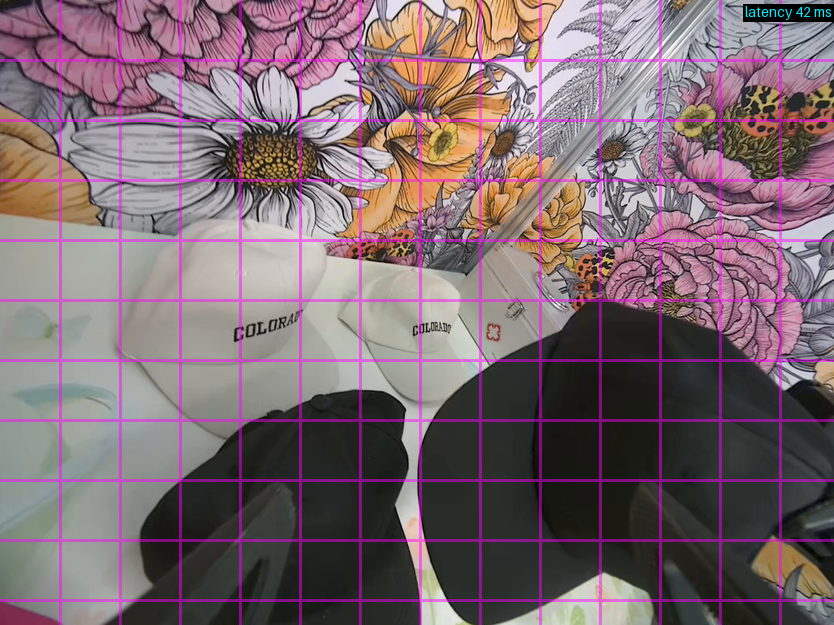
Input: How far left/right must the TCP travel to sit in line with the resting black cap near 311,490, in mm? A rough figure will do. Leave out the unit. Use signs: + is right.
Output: -109
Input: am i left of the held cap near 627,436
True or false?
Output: True
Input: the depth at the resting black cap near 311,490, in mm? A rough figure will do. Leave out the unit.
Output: 249
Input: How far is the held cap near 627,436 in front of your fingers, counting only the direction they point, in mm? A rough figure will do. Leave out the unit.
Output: 74
